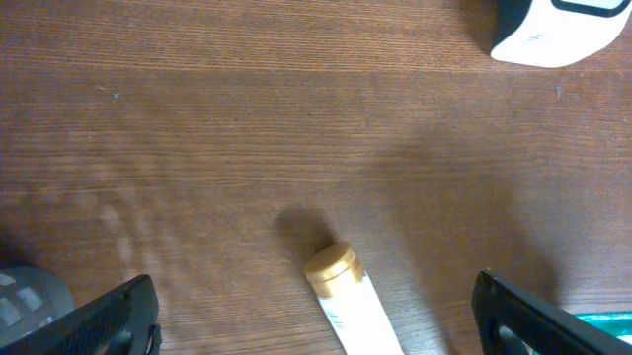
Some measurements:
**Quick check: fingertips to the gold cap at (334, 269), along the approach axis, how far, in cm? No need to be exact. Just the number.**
13

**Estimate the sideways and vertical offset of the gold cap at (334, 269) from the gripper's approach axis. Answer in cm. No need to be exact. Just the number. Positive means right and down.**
(1, 11)

